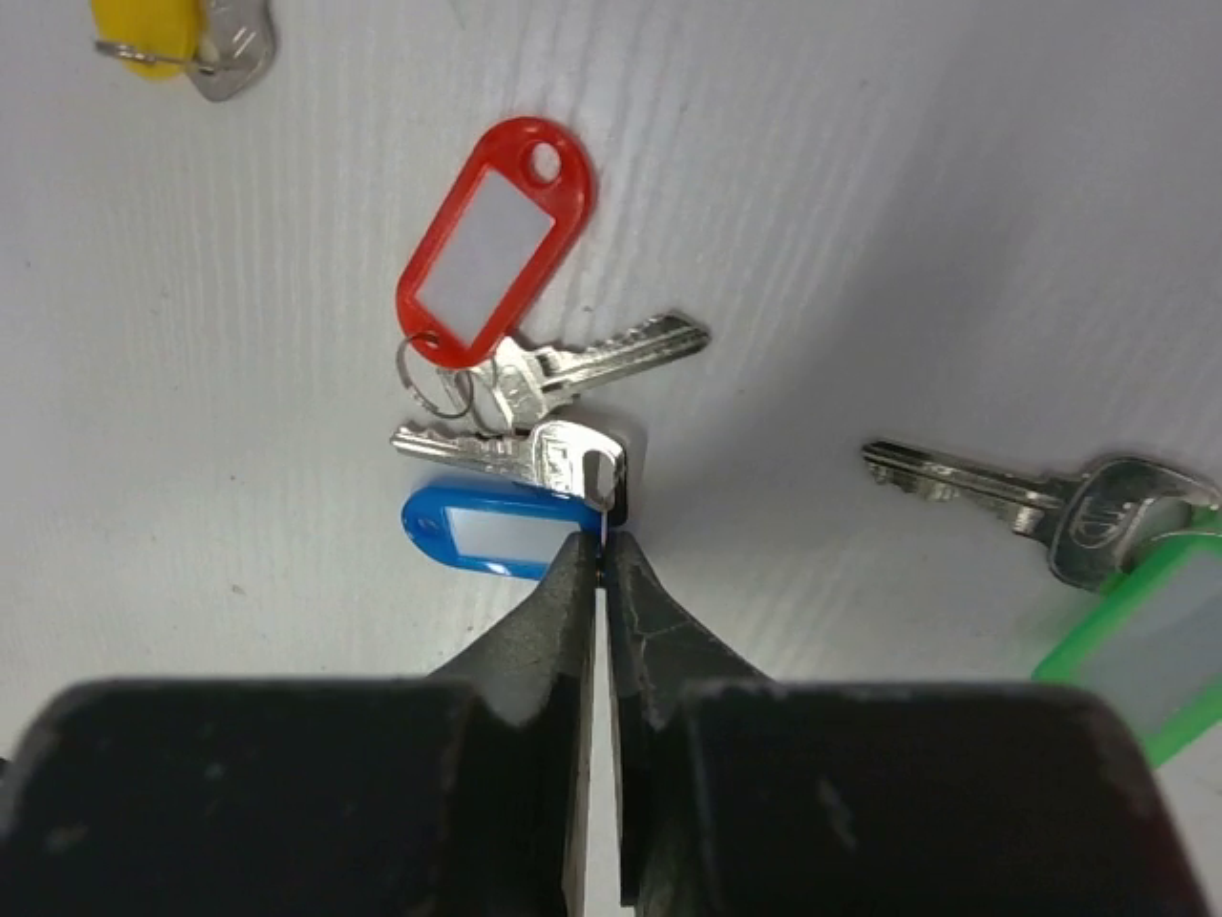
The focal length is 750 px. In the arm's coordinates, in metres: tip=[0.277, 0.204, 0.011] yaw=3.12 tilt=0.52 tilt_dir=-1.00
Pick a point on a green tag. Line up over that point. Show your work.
Green tag: pixel (1148, 648)
Where the gripper would land: (607, 535)
Error right in the picture ≈ 0.094 m
Error up in the picture ≈ 0.002 m
Picture right, in the arm's axes = (cos(yaw), sin(yaw)) = (cos(3.12), sin(3.12)) = (-1.000, 0.022)
Picture up, in the arm's axes = (-sin(yaw), cos(yaw)) = (-0.022, -1.000)
Move = error right × picture right + error up × picture up = 0.094 × (-1.000, 0.022) + 0.002 × (-0.022, -1.000) = (-0.094, 0.000) m
Goal = tip + move = (0.277, 0.204) + (-0.094, 0.000) = (0.183, 0.204) m
Distance to move = √((-0.094)² + 0.000²) = 0.094 m
Lined up already (within 0.02 m)? 0.094 ≥ 0.02, so no
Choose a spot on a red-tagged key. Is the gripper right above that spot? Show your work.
Red-tagged key: pixel (520, 201)
Where the gripper would land: (607, 535)
Error right in the picture ≈ -0.014 m
Error up in the picture ≈ 0.065 m
Picture right, in the arm's axes = (cos(yaw), sin(yaw)) = (cos(3.12), sin(3.12)) = (-1.000, 0.022)
Picture up, in the arm's axes = (-sin(yaw), cos(yaw)) = (-0.022, -1.000)
Move = error right × picture right + error up × picture up = -0.014 × (-1.000, 0.022) + 0.065 × (-0.022, -1.000) = (0.013, -0.065) m
Goal = tip + move = (0.277, 0.204) + (0.013, -0.065) = (0.290, 0.139) m
Distance to move = √(0.013² + (-0.065)²) = 0.066 m
Lined up (within 0.02 m)? 0.066 ≥ 0.02, so no
